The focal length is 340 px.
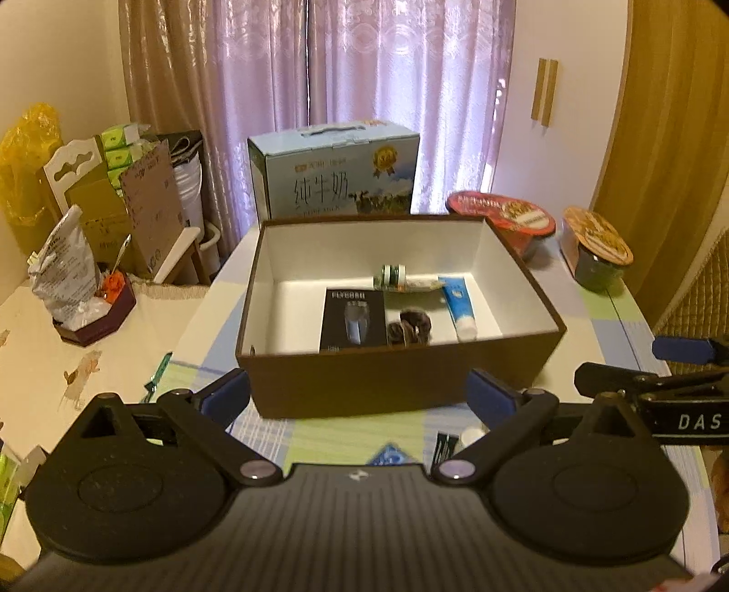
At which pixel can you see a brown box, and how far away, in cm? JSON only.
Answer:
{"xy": [387, 383], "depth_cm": 32.9}

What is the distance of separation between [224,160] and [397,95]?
83.5 cm

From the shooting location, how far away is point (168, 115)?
54.51 inches

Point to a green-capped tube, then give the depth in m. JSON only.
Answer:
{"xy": [401, 278], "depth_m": 0.470}

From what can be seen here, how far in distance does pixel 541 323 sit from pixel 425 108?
1.19 metres

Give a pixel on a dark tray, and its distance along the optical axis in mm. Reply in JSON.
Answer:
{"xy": [90, 313], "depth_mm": 750}

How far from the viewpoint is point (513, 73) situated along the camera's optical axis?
41.20 inches

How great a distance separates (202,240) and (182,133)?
1.845ft

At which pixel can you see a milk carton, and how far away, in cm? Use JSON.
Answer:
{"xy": [335, 170], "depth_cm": 50.2}

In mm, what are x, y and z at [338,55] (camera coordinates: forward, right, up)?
(1143, -80, 951)

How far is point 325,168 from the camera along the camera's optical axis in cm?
49.1

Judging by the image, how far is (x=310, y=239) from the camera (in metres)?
0.49

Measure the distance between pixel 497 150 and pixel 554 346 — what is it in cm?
125.1

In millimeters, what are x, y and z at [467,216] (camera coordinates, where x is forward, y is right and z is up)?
(492, 167, 111)

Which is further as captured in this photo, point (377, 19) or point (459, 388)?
point (377, 19)

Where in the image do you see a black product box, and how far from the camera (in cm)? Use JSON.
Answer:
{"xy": [348, 321], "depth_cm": 41.8}

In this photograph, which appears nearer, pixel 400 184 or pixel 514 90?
pixel 400 184

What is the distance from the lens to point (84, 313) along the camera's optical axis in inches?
29.33

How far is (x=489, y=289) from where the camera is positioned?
0.50m

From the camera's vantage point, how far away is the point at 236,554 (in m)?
0.04

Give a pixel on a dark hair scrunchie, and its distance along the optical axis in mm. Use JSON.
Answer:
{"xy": [410, 325], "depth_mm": 432}

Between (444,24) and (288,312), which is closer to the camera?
(288,312)

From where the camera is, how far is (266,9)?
1007 mm
